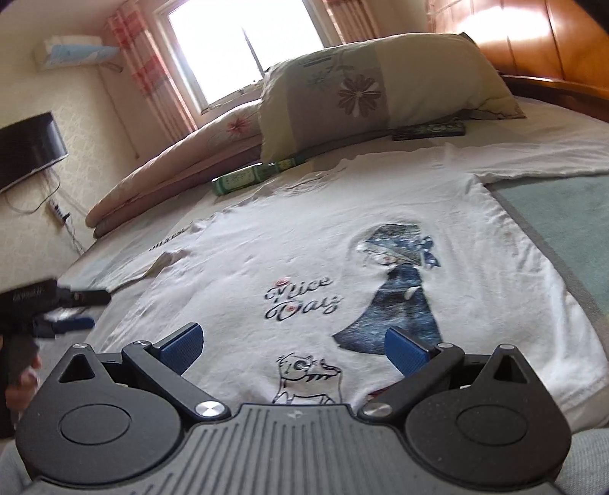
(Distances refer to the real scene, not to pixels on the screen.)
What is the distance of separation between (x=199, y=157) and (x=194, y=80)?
2129mm

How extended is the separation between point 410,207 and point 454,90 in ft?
1.46

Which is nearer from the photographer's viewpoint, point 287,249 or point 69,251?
point 287,249

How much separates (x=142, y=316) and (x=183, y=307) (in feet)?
0.26

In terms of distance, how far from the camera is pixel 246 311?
0.831 ft

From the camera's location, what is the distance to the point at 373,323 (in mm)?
186

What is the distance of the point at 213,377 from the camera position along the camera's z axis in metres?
0.20

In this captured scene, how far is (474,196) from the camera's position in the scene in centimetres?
25.3

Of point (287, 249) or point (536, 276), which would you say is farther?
point (287, 249)

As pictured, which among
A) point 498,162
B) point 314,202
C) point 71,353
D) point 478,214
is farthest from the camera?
point 314,202

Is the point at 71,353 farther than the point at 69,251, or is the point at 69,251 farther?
the point at 69,251

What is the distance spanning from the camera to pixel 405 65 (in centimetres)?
50.9

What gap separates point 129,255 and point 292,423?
2.307 feet

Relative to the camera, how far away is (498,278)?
0.17 meters

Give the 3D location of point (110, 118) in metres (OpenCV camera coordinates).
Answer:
(-1.815, -1.414, 2.097)

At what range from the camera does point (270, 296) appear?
261mm

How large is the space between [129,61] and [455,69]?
3.11 m

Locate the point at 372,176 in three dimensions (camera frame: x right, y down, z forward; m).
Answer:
(0.117, -0.129, 0.406)

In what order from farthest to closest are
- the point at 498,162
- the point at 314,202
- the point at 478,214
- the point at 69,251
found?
the point at 69,251 → the point at 314,202 → the point at 498,162 → the point at 478,214

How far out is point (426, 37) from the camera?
0.51 meters

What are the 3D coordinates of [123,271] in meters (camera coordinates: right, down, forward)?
(-0.364, 0.022, 0.525)

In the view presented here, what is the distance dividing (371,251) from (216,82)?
2944mm

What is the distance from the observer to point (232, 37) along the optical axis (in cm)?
210.2
